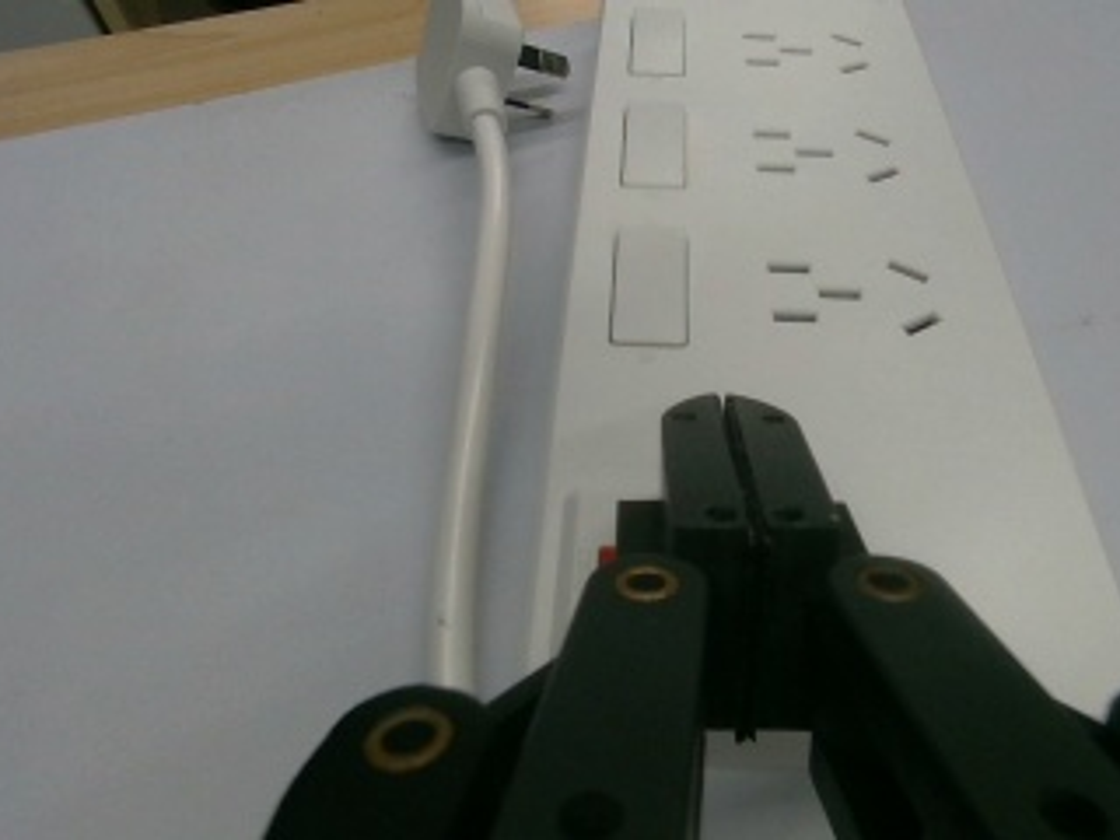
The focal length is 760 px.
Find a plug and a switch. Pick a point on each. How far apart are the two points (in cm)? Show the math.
Plug: pixel (477, 47), depth ≈ 18.7 cm
Switch: pixel (652, 250), depth ≈ 14.8 cm
Gap across the image ≈ 7.3 cm
Depth gap = 18.7 - 14.8 = 3.9 cm
Total distance = √(gap across the image² + depth gap²) = √(7.3² + 3.9²) = 8.3 cm
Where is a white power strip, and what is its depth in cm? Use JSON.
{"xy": [789, 281], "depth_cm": 14.4}
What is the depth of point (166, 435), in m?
0.15
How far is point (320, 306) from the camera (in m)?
0.17
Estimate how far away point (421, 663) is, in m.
0.12
